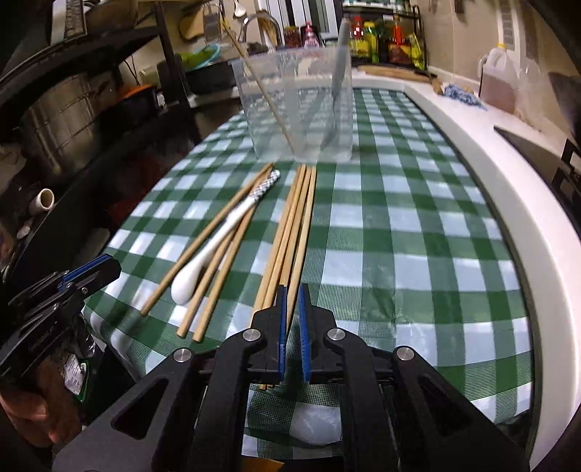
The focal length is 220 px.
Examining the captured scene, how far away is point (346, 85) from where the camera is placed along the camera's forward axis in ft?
0.683

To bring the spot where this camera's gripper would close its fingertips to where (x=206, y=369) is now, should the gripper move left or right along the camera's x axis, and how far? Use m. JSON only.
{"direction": "left", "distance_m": 0.031}

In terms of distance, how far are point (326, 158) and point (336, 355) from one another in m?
0.263

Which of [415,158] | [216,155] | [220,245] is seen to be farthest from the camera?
[216,155]

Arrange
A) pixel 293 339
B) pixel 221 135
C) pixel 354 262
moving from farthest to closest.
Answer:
1. pixel 221 135
2. pixel 354 262
3. pixel 293 339

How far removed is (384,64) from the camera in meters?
0.747

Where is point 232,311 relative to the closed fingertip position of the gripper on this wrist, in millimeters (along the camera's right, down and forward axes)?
(-44, 19, 27)

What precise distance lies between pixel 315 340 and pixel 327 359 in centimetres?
1.0

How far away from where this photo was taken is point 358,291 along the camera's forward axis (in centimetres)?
15.6

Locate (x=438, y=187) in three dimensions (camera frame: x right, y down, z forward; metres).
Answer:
(0.177, -0.060, 0.221)

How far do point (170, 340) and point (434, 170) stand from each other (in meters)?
0.350

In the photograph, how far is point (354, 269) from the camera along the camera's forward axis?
16.9cm

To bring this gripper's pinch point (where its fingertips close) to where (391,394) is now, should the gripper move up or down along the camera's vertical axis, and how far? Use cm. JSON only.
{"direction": "down", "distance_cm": 1.8}

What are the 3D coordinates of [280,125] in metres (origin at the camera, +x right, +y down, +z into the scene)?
(-0.013, -0.148, 0.268)

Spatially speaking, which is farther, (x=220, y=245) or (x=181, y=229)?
(x=181, y=229)

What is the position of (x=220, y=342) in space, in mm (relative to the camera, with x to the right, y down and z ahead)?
(-49, 74, 139)

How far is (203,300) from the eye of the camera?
6.58 inches

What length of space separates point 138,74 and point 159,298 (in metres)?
1.228

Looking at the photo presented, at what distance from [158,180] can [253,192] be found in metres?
0.701

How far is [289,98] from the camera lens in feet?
0.774

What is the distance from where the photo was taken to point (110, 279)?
0.132 meters

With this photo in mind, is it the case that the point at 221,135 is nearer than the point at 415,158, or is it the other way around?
the point at 415,158

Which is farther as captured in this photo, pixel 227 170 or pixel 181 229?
pixel 227 170

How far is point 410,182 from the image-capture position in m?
0.233

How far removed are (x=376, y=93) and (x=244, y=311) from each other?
719 mm

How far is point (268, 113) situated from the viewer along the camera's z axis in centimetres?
25.9

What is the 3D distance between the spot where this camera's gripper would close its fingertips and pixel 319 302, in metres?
0.034
